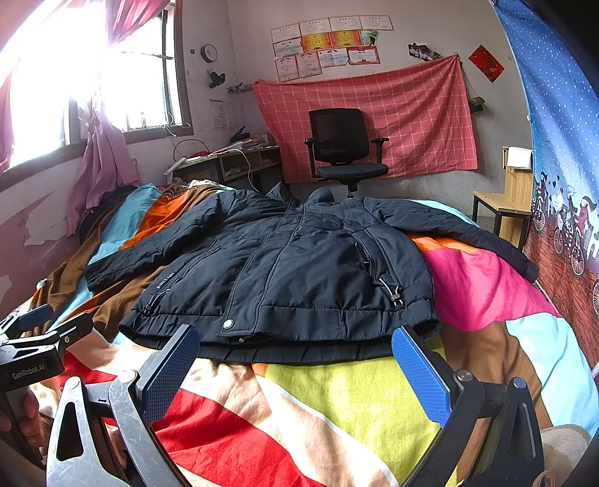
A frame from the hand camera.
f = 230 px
larger camera distance the spot at column 215, row 114 or the spot at column 338, row 191: the spot at column 338, row 191
est. distance the spot at column 291, row 178 to the spot at column 333, row 84: 0.92 m
the spot at column 207, row 277 depth (from camera): 0.33 m
distant one of the spot at column 333, row 84, the spot at column 173, row 206: the spot at column 333, row 84
the spot at column 99, row 263 z-depth: 0.41 m
est. distance the spot at column 338, row 191 to the spot at column 215, row 114: 1.23 m
